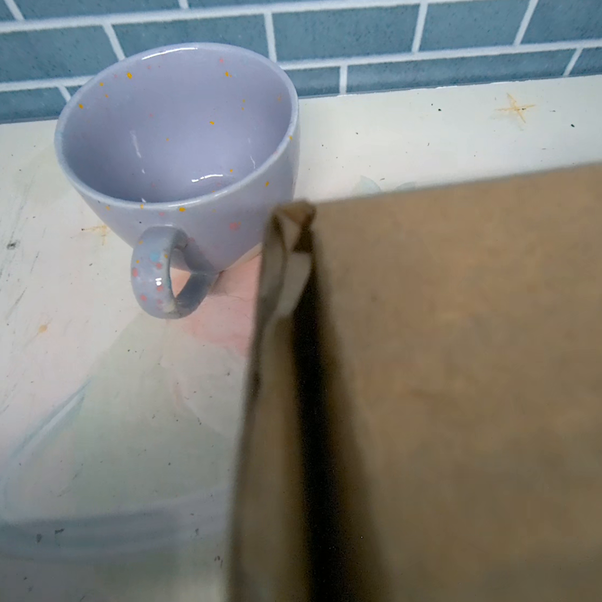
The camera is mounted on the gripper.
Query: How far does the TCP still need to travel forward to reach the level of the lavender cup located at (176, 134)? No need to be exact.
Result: 20 centimeters
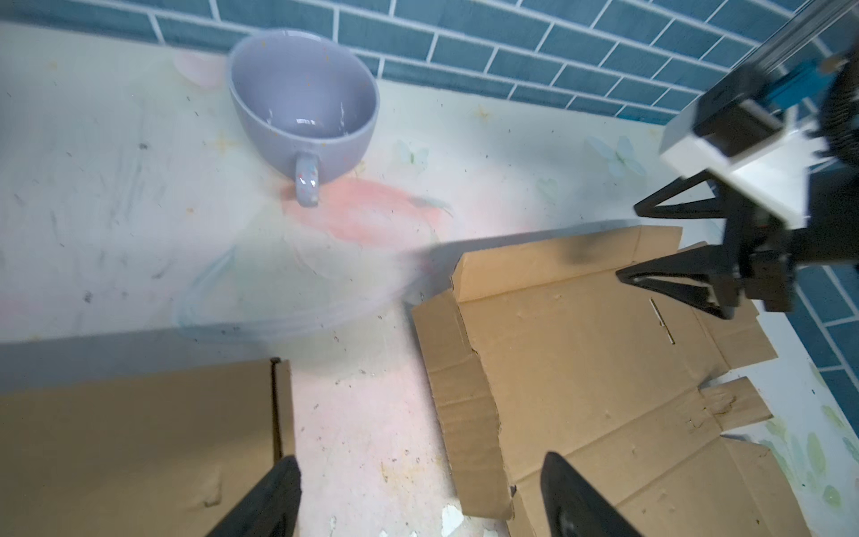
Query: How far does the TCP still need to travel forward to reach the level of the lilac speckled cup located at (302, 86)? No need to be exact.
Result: 29 centimeters
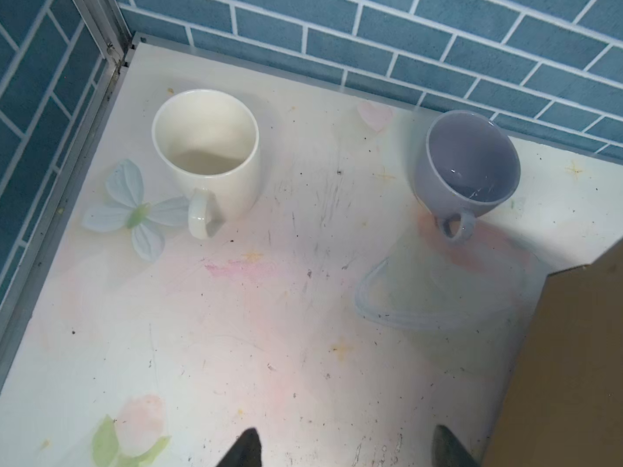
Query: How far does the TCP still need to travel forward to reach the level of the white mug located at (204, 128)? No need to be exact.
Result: 25 centimeters
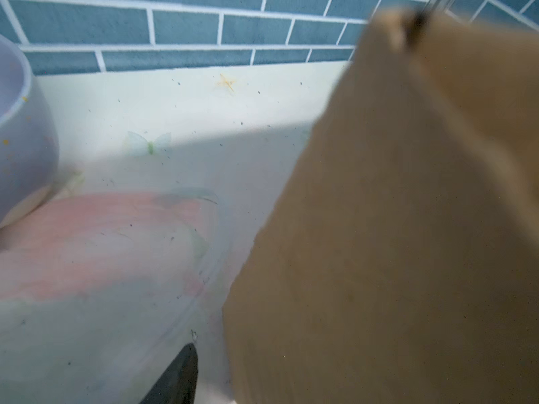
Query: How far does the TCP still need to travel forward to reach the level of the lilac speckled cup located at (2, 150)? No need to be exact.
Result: 5 centimeters
